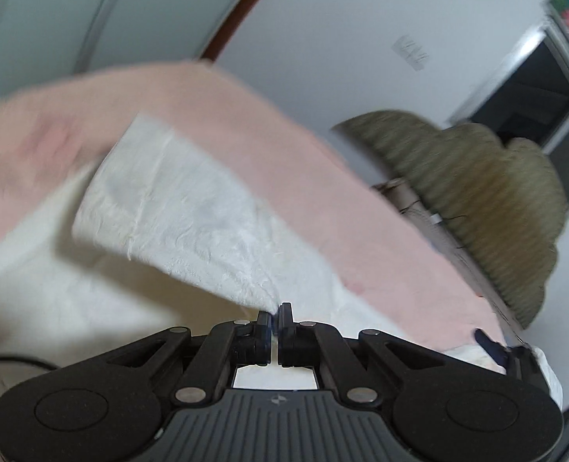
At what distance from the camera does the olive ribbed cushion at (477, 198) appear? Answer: 135.7 cm
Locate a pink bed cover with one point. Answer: (281, 143)
